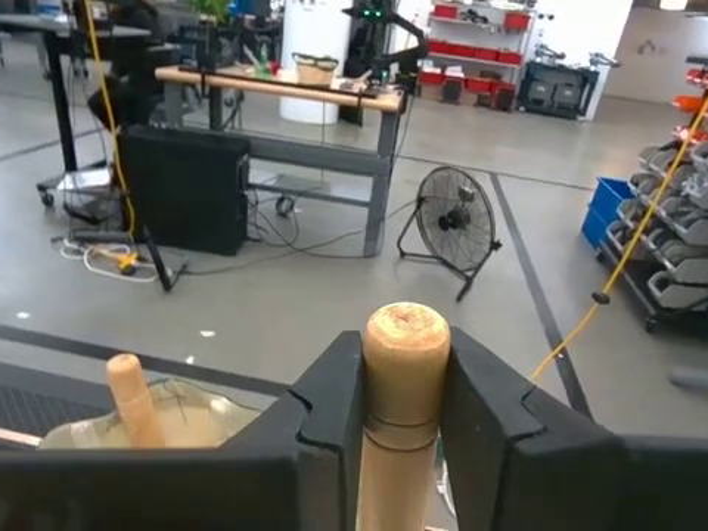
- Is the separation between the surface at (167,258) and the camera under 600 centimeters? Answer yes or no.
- Yes.
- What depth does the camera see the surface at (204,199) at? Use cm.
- 235.0 centimeters.
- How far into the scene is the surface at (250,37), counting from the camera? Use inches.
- 113.4 inches.
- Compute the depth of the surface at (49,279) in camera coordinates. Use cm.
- 211.5 centimeters.
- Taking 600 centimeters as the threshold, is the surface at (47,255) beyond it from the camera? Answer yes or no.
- No.
